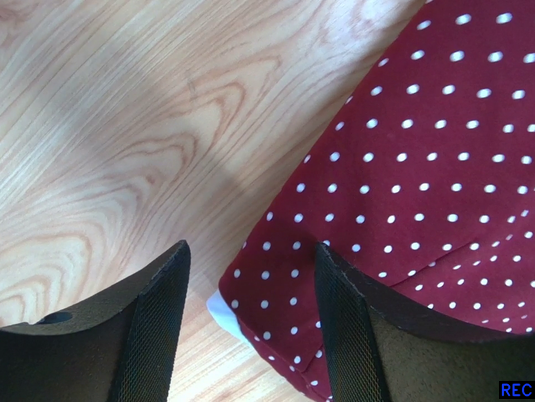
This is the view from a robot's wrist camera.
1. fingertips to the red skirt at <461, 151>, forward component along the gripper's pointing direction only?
1.4 in.
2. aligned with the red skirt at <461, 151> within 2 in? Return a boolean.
False
